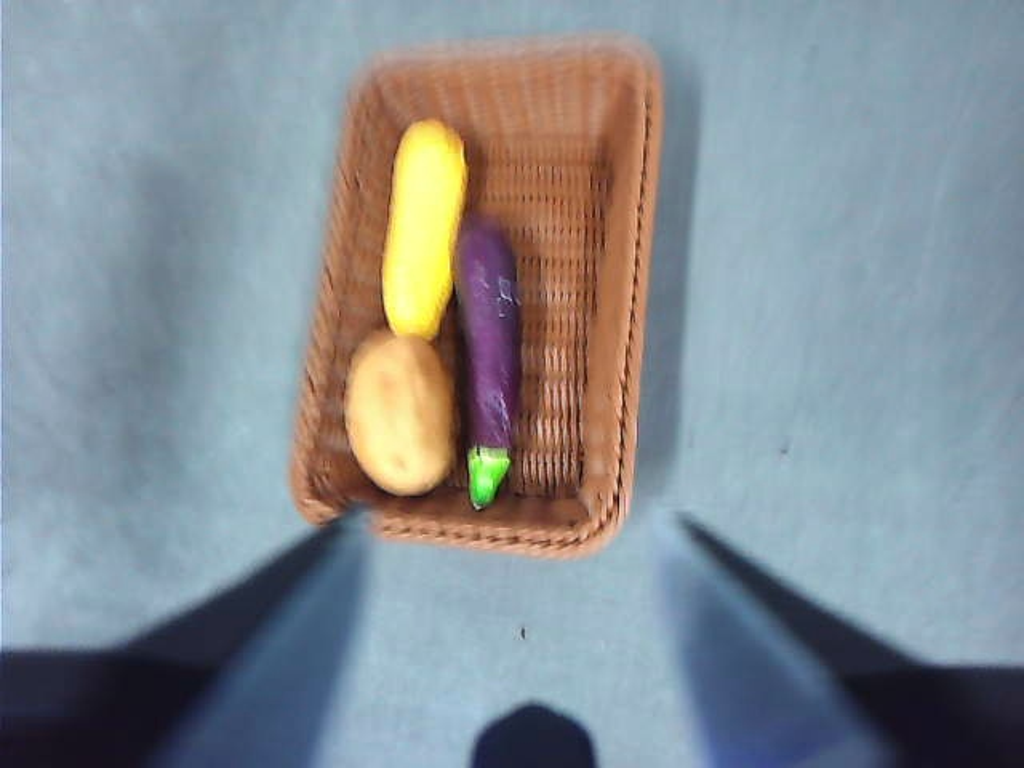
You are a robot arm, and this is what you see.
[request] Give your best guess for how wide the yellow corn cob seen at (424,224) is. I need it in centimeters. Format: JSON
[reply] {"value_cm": 4.4}
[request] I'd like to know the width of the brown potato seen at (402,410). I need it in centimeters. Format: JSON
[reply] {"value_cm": 6.3}
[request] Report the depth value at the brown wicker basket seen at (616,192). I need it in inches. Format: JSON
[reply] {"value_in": 17.4}
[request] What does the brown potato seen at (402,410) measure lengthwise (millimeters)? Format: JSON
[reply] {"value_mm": 92}
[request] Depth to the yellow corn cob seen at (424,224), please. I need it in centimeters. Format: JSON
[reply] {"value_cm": 44.1}
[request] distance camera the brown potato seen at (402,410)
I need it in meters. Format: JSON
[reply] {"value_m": 0.404}
